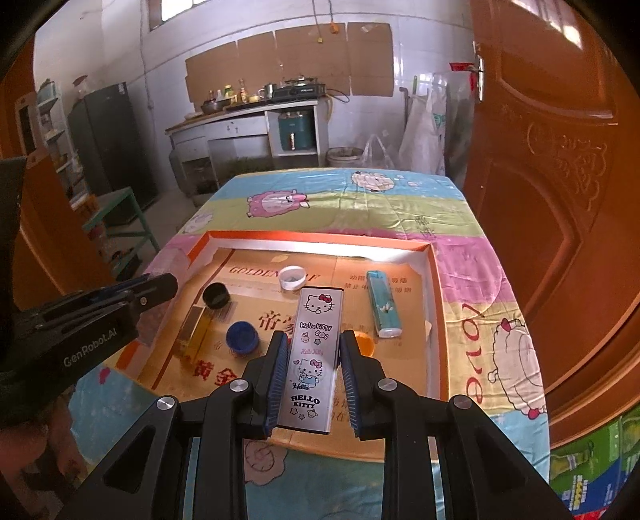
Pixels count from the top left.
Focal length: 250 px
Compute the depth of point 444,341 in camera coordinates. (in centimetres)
It's roughly 17.9 cm from the lens.
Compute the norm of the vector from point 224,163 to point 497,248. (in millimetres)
My estimate is 1909 mm.
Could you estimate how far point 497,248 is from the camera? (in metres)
It's about 0.630 m away.
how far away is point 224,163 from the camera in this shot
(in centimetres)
Point 224,163 sits about 175.5 cm away.
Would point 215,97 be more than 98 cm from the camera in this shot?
Yep.
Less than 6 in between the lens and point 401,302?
Nope.
